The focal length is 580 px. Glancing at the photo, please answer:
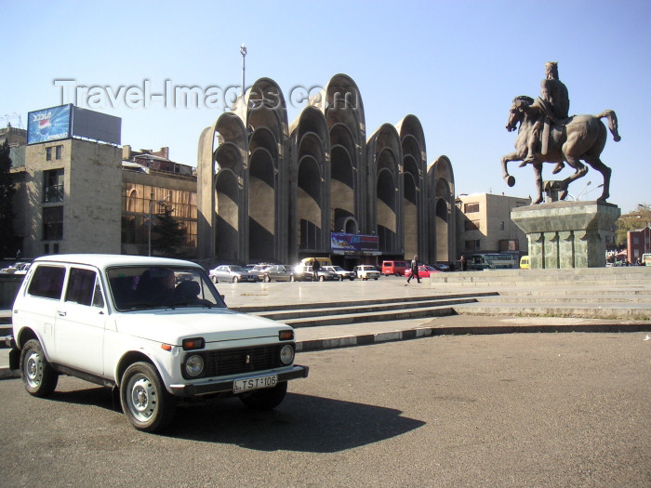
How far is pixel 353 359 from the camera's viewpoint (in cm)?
984

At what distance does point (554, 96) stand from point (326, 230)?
153 ft

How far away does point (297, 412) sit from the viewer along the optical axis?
20.3 ft

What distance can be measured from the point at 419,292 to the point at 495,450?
18.0 m

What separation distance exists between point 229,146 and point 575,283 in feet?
143

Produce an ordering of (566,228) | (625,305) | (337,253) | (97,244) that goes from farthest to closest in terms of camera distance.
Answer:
(337,253), (97,244), (566,228), (625,305)

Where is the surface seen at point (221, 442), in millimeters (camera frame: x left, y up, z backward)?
(905, -1738, -5055)

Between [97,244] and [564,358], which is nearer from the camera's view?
[564,358]

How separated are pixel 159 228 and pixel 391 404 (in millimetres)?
57087

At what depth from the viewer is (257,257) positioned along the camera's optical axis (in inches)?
2491

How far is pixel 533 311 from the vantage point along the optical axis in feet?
48.5

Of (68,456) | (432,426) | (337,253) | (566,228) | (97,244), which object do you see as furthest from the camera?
(337,253)

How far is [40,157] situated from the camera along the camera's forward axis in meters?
55.6

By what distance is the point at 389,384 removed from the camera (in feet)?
25.1

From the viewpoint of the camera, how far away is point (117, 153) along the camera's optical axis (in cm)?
5791

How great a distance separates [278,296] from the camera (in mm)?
20656

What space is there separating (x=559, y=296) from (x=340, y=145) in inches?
2155

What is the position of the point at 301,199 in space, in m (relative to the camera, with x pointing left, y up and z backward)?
(2.86, 5.38, -69.81)

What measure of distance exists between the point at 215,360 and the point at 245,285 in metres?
28.6

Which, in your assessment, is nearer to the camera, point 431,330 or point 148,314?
point 148,314

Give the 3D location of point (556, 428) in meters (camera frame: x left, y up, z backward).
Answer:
(-2.14, -1.71, -5.36)

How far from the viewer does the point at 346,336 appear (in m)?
11.8

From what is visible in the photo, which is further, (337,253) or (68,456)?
(337,253)
